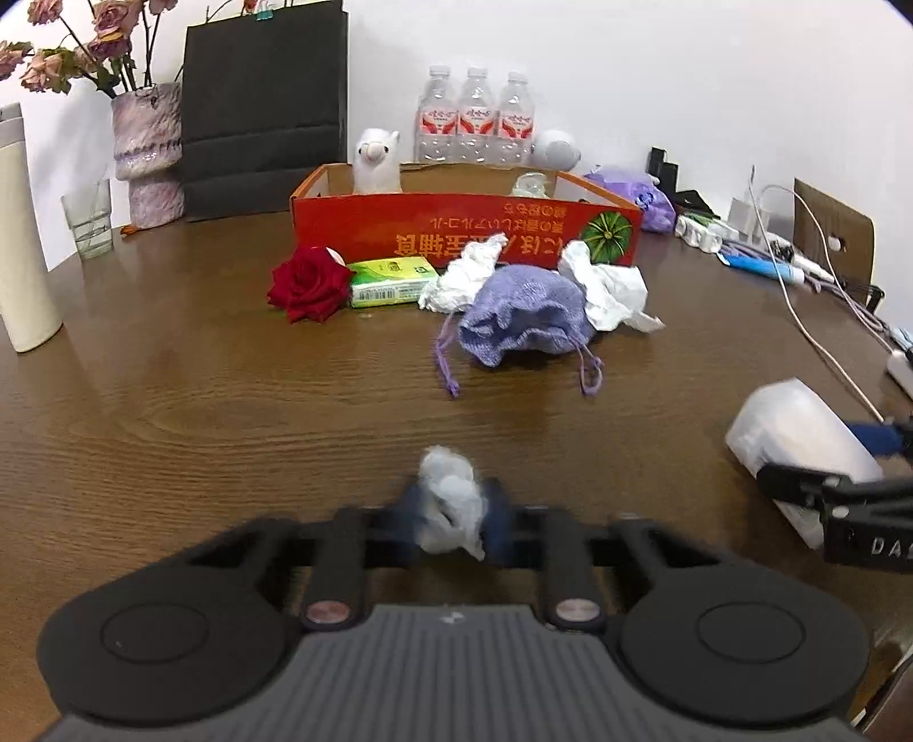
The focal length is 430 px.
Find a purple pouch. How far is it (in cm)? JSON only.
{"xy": [528, 307], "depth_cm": 21.7}
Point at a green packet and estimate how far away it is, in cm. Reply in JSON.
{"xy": [391, 279], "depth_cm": 29.5}
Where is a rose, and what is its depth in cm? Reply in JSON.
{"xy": [308, 284], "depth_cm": 27.1}
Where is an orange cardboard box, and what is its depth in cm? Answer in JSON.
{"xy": [445, 207], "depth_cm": 32.9}
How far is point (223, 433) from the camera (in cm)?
19.0
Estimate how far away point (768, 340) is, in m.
0.32
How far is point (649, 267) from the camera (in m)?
0.43
